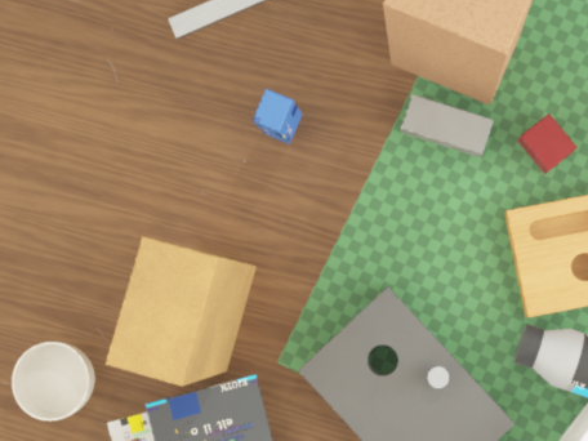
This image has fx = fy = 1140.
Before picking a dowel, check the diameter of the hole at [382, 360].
~2.3 centimetres.
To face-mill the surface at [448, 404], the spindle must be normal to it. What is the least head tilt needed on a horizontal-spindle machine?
~90 degrees.
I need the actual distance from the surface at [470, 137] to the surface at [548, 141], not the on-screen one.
~5.8 centimetres.
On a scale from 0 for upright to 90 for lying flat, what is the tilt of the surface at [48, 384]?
~90 degrees.
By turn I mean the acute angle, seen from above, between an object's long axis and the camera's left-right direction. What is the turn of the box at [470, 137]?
~19 degrees.
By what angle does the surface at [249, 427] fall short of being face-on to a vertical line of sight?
~16 degrees.
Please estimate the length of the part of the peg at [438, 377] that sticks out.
~1.3 centimetres.
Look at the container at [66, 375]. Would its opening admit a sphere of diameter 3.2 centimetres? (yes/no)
Yes.
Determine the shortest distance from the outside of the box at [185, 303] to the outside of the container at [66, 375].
~5.1 centimetres.
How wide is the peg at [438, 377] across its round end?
~1.5 centimetres.
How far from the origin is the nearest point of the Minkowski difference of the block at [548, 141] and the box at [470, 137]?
~2.2 centimetres.
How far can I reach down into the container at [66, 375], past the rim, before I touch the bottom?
~2.2 centimetres.
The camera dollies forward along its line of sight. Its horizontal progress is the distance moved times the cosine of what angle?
~82 degrees.
